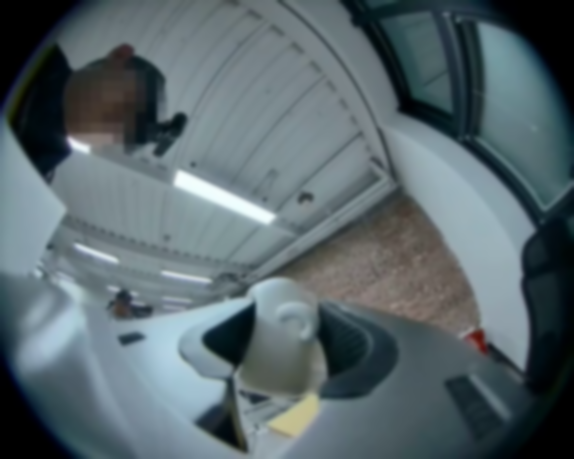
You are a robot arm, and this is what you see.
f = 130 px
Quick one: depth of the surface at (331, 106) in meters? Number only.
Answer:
1.02
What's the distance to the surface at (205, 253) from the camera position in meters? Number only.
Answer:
2.49
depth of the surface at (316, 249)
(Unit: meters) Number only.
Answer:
2.40
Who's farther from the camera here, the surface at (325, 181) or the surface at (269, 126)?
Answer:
surface at (325, 181)
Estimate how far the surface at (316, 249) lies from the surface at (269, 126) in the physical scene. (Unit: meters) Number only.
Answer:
1.99
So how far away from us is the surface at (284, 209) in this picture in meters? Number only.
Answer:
2.04
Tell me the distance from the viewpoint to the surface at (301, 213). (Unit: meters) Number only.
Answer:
2.22
